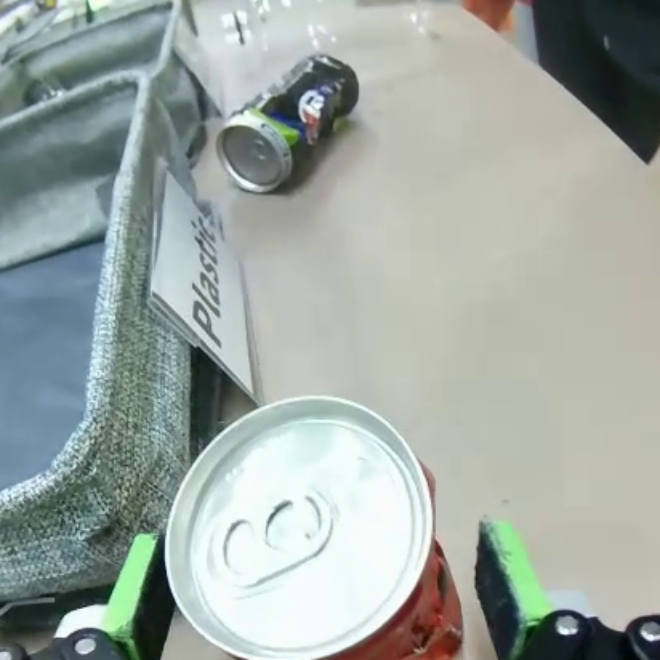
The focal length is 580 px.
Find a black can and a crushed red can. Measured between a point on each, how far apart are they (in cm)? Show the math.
Black can: at (263, 141), depth ≈ 36.4 cm
Crushed red can: at (305, 561), depth ≈ 10.1 cm
Difference in the image plane ≈ 20.0 cm
Depth difference = 36.4 - 10.1 = 26.3 cm
Total distance = √(difference in the image plane² + depth difference²) = √(20.0² + 26.3²) = 33.0 cm
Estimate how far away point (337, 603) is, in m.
0.096
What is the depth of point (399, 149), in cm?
41.1
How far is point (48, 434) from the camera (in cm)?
27.1
